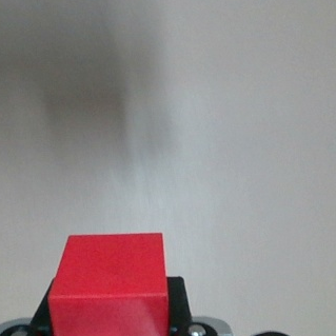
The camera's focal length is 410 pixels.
Seen from the camera, of the spot at pixel column 278, row 323 and the red cube near column 108, row 307 the further one is the spot at pixel column 278, row 323.
Along the camera's viewing axis, the spot at pixel column 49, row 30 is 10 inches out.
The segment joining the spot at pixel column 278, row 323 and the red cube near column 108, row 307 has a length of 9 inches.
In this image, the depth of the spot at pixel column 128, row 24 is roughly 10 inches.
The picture puts the spot at pixel column 313, row 325 at a depth of 13 inches.
From the camera's viewpoint, the closer of the spot at pixel column 175, row 315 and the spot at pixel column 256, row 183 is the spot at pixel column 175, row 315.
